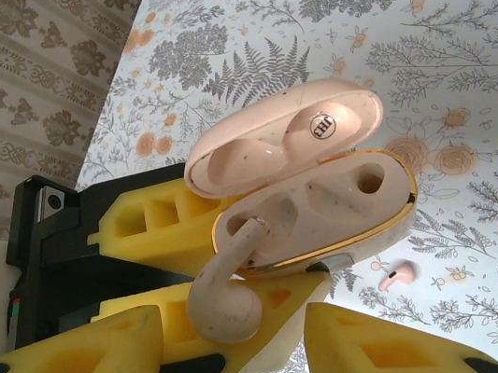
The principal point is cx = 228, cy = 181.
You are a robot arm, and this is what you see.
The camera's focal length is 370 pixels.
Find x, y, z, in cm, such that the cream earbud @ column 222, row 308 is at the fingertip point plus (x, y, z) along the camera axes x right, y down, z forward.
(-0.3, -0.6, -0.7)
